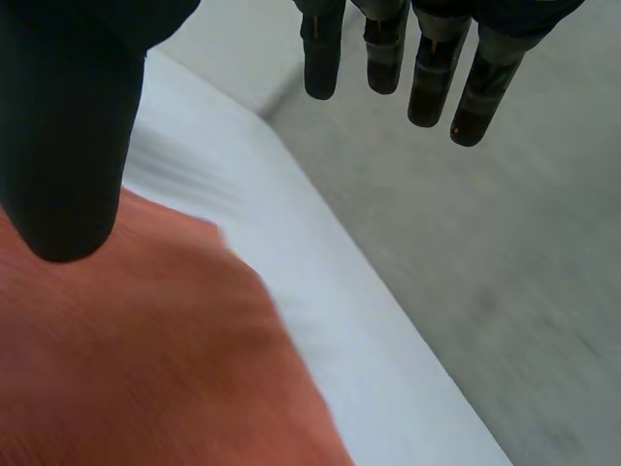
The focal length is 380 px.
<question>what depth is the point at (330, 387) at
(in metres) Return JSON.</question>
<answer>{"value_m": 0.305}</answer>
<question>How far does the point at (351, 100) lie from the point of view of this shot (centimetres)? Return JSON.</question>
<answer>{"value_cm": 75.4}</answer>
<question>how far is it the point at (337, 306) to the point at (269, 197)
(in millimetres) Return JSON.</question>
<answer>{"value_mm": 179}</answer>
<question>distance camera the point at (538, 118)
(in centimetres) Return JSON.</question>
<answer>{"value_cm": 55.3}</answer>
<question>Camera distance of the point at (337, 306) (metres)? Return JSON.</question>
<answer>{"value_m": 0.431}</answer>
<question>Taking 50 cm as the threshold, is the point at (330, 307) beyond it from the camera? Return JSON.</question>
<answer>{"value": false}</answer>
